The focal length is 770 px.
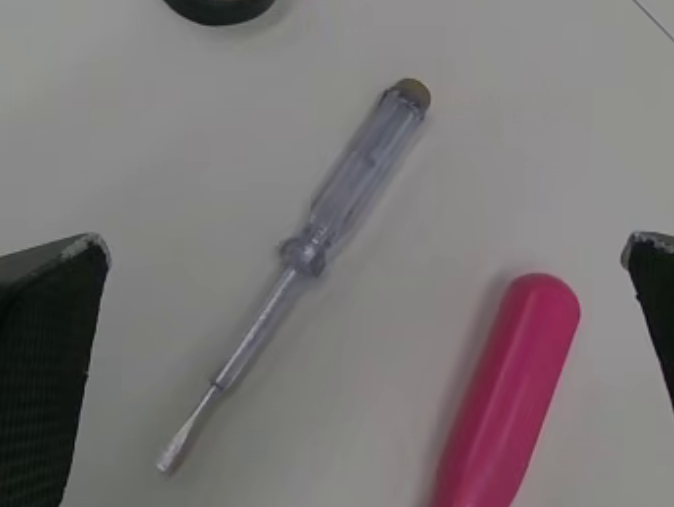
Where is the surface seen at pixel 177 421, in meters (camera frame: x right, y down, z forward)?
(-0.042, 0.043, 0.202)

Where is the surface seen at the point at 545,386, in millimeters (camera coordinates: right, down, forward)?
(57, 36, 217)

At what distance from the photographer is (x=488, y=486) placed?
0.683 ft

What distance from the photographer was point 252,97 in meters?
0.229

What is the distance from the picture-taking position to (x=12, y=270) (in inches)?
3.21

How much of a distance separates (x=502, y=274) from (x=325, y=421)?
0.239 feet

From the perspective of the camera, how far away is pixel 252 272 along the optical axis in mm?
216

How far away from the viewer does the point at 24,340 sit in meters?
0.074

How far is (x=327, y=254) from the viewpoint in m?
0.225

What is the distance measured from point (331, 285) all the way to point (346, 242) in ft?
0.046

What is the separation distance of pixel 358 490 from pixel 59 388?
142 mm

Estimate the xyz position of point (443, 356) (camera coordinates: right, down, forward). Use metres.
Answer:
(0.031, 0.030, 0.230)

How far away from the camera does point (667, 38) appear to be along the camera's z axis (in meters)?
0.294

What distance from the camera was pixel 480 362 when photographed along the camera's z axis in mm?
222

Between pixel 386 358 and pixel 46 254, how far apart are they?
0.146 meters

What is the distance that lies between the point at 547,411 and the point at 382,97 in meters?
0.105

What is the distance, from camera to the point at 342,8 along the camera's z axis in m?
0.246
